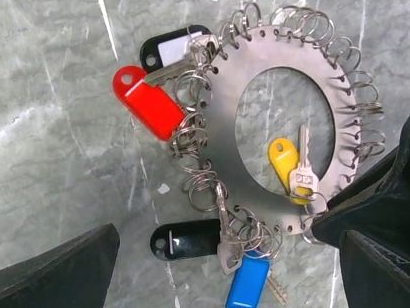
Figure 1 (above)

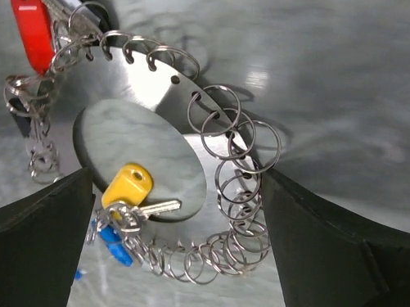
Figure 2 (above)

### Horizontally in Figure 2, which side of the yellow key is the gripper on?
right

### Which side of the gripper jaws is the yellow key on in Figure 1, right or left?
right

